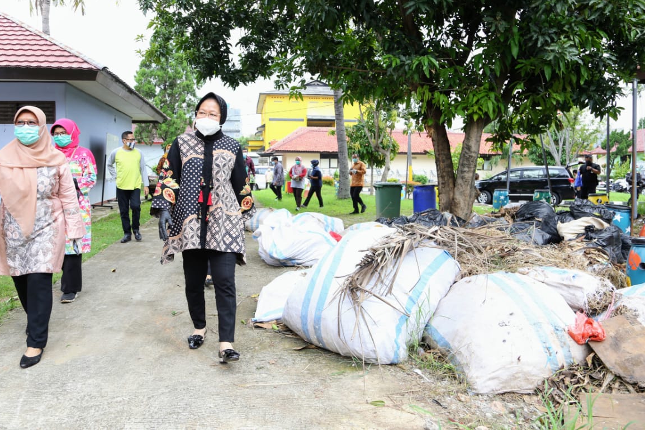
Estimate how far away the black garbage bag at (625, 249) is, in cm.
502.3
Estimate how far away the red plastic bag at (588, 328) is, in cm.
294.3
